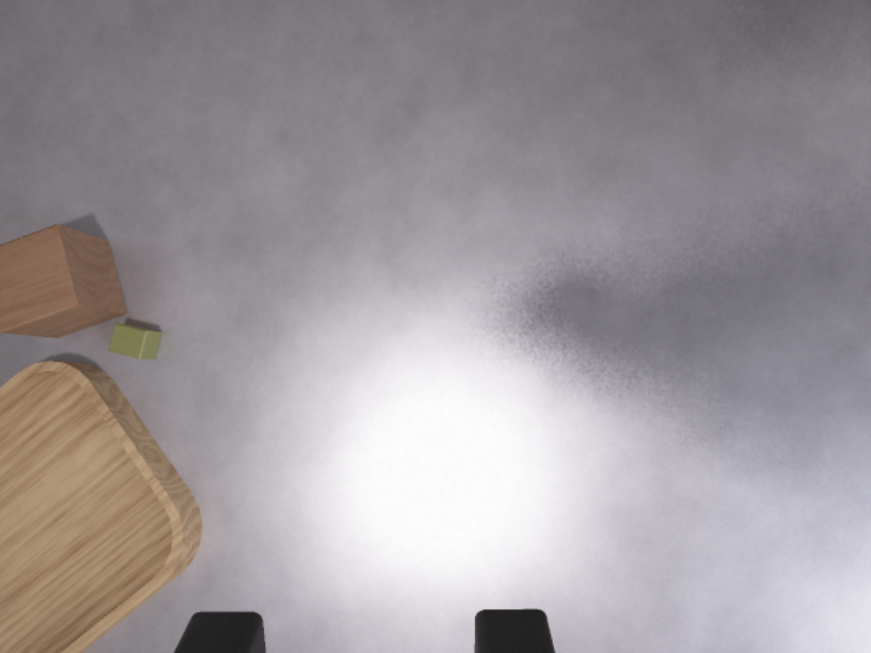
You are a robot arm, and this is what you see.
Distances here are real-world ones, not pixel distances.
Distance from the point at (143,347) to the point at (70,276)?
6.0 cm
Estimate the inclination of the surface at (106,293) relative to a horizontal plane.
90 degrees
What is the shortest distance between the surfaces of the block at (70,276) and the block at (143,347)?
0.8 cm
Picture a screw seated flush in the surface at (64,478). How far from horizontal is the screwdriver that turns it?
90 degrees
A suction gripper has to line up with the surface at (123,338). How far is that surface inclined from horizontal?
0 degrees
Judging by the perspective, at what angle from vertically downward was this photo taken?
9 degrees
